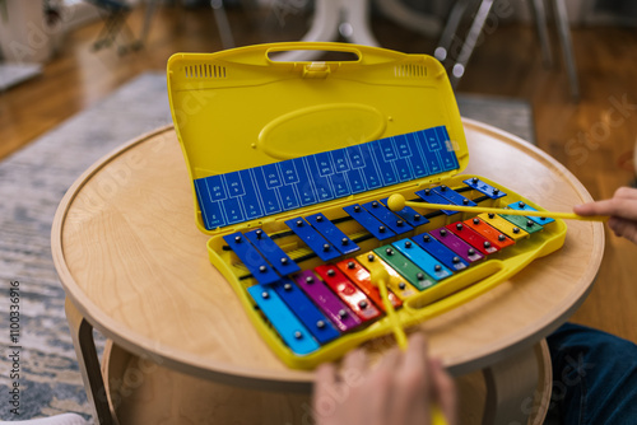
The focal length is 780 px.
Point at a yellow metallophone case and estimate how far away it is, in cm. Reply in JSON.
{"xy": [317, 122], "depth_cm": 97.9}
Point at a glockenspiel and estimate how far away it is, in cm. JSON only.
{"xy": [336, 192], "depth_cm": 97.0}
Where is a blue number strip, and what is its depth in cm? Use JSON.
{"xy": [322, 177], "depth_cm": 96.4}
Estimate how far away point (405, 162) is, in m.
1.007
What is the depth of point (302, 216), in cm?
92.8
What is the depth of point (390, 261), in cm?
86.4
